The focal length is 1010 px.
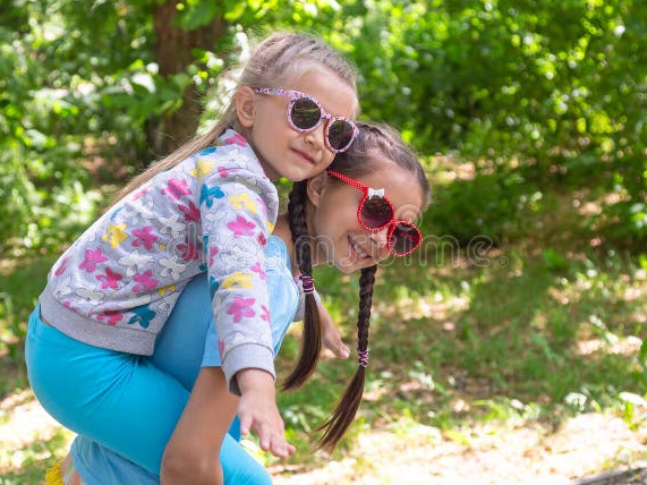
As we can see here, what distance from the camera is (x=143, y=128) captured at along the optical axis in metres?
8.07

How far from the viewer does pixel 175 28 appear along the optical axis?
19.7ft

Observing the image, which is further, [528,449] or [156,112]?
[156,112]

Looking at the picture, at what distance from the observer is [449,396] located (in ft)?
15.3

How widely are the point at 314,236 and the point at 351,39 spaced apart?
7.40 m

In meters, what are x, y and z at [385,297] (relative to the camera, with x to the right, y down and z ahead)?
(0.38, 0.34, 6.23)

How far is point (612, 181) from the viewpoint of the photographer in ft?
23.2

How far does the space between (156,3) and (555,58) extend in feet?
10.2

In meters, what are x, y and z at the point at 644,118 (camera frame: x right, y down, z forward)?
(2.00, -0.78, 6.28)

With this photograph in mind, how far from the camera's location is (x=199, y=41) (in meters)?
5.99

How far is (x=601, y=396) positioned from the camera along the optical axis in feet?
14.6

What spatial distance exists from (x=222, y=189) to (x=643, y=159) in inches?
205

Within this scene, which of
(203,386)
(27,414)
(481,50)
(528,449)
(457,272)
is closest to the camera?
(203,386)

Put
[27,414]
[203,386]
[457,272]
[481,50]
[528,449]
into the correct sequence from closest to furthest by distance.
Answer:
[203,386], [528,449], [27,414], [457,272], [481,50]

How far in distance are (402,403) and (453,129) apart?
440 cm

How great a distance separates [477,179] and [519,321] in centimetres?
187

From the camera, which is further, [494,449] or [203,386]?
[494,449]

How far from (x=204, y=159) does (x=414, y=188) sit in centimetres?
57

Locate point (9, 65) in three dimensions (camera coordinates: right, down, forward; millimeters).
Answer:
(-2320, -1311, 7488)

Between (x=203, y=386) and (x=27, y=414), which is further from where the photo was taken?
(x=27, y=414)

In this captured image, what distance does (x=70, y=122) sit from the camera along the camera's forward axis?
826 centimetres

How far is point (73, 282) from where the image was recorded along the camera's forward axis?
2016 millimetres

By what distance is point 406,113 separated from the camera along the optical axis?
8.07 metres
